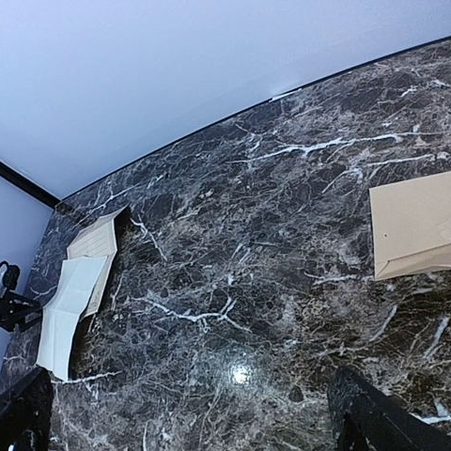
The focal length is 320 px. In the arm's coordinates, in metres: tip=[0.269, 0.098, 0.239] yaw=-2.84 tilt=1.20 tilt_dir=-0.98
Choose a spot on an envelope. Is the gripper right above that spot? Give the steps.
Envelope: at (435, 223)
Spot straight below the gripper: (346, 406)
Error right in the image ≈ 0.135 m
Error up in the image ≈ 0.143 m
Image right, in the arm's axes = (cos(yaw), sin(yaw)) = (cos(-2.84), sin(-2.84)) = (-0.955, -0.297)
Image up, in the arm's axes = (-sin(yaw), cos(yaw)) = (0.297, -0.955)
Move = error right × image right + error up × image up = 0.135 × (-0.955, -0.297) + 0.143 × (0.297, -0.955) = (-0.086, -0.177) m
Goal = tip + move = (0.269, 0.098) + (-0.086, -0.177) = (0.183, -0.079) m
Length of the move = √((-0.086)² + (-0.177)²) = 0.197 m
Lined up (within 0.02 m)? 0.197 ≥ 0.02, so no
